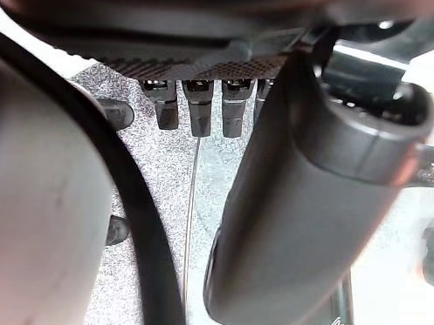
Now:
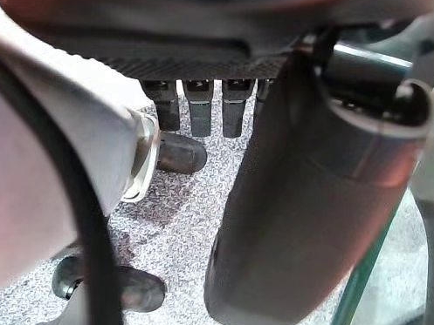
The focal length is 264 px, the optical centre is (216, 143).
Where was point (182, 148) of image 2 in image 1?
[112, 110]
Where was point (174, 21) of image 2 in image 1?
on the gripper
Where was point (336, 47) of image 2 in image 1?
on the gripper
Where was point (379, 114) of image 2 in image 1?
on the gripper
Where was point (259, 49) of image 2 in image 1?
on the gripper
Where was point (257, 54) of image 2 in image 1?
on the gripper
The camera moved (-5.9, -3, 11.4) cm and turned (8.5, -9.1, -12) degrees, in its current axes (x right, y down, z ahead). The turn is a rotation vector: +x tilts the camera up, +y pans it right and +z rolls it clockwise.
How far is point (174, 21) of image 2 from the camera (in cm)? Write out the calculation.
In image 1: it moves with the camera, so can't triangulate
Depth by eye ≈ 6.1 cm
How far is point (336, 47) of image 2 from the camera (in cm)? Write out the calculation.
In image 1: it moves with the camera, so can't triangulate
Depth by eye ≈ 5.5 cm
